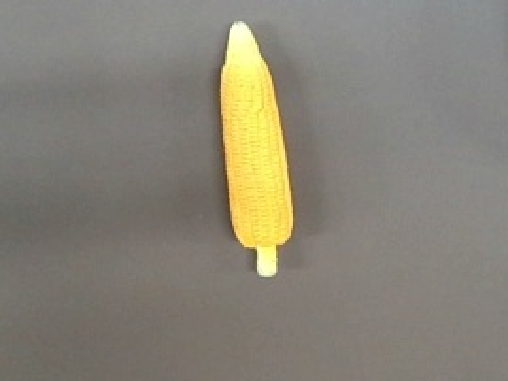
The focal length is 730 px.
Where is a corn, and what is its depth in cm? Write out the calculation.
Position in the image: (254, 138)
Endpoints: (240, 22), (268, 276)
Span in the image = √((268 − 240)² + (276 − 22)²) = 256 px
Real span ≈ 20.8 cm
Depth = focal length × real span / span in the image = 730 × 20.8 / 256 = 59.3 cm
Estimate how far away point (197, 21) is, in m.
0.591
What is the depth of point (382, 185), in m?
0.616
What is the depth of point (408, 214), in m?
0.620
